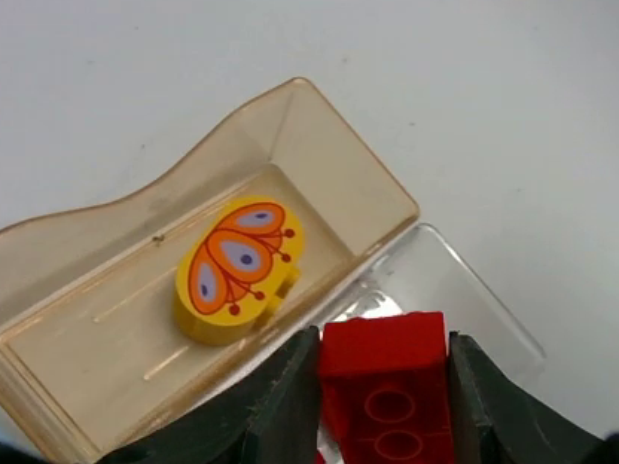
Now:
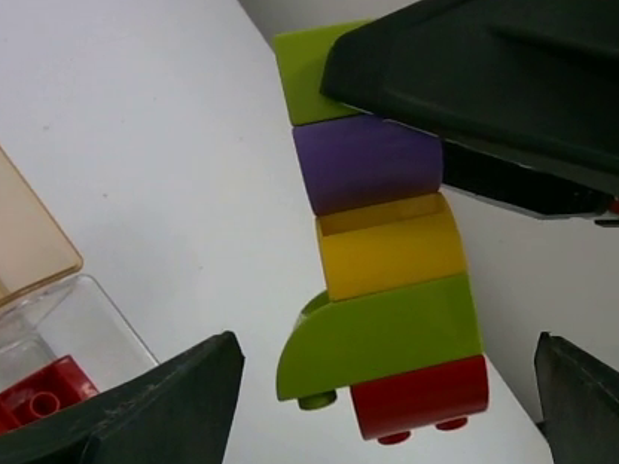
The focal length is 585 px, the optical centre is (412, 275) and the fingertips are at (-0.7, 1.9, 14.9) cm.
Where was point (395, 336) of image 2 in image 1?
out of view
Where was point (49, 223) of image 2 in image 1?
[379, 169]
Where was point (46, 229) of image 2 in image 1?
[377, 176]
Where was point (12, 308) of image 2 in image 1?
[362, 271]
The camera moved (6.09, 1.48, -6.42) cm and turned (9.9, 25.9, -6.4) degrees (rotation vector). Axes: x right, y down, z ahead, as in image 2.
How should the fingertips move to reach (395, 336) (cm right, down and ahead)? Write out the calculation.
Match in image 1: out of view, so can't triangulate
Depth by eye ~ 13.2 cm
Right of the camera = (x - centre x) * depth / focal length = (395 - 412) * 13.2 / 585 = -0.4 cm
Down from the camera = (y - centre y) * depth / focal length = (336 - 275) * 13.2 / 585 = 1.4 cm
Offset = (right, down, depth) - fingertips = (-0.4, 1.4, 13.2) - (-0.7, 1.9, 14.9) = (0.3, -0.5, -1.7) cm
Would the fingertips close on that exact spot? maybe
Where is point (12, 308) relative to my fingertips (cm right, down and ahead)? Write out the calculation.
Match in image 1: (362, 271)
Lens distortion: small
Without the rotation = (362, 271) rotated by (-9.9, -25.9, 6.4) degrees = (55, 359)
Parallax in y = 359 - 308 = 51 px
Pixels from centre = 359 - 275 = 84 px
Depth = (focal length * move down - pixels from centre * move ahead) / parallax = (585 * 1.48 - 84 * (-6.42)) / 51 = (865.8 - (-539.28)) / 51 = 1405.08 / 51 = 27.6 cm
Right of the camera ~ -19.1 cm
Down from the camera ~ 1.6 cm
Offset = (right, down, depth) - fingertips = (-19.1, 1.6, 27.6) - (-0.7, 1.9, 14.9) = (-18.4, -0.3, 12.7) cm
Would the fingertips close on that exact spot? no
